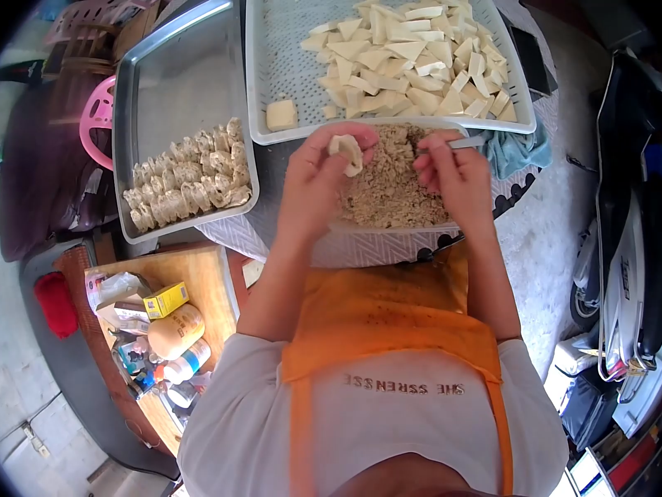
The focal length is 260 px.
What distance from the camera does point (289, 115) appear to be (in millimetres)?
352

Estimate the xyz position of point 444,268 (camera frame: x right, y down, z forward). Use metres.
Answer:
(0.198, 0.032, 0.414)

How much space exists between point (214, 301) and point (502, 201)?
69.1 cm

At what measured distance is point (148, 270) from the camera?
617mm

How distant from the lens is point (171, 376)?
49.4 cm

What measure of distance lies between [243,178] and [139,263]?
0.545 meters

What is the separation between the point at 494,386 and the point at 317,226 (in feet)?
0.790

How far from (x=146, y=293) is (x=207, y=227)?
0.308 m

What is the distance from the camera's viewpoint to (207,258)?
59.3cm

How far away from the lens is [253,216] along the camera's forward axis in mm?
411

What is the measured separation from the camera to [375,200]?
1.069ft

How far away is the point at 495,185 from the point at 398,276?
234 millimetres

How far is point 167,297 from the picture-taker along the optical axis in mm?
517

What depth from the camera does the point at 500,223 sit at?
0.956 m

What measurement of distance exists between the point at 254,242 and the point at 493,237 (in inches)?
14.26

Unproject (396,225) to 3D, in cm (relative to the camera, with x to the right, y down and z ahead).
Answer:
(8.4, -3.1, 31.9)

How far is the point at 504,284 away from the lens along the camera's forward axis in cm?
27.9

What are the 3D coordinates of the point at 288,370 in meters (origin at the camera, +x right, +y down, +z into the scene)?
(-0.040, 0.113, 0.214)
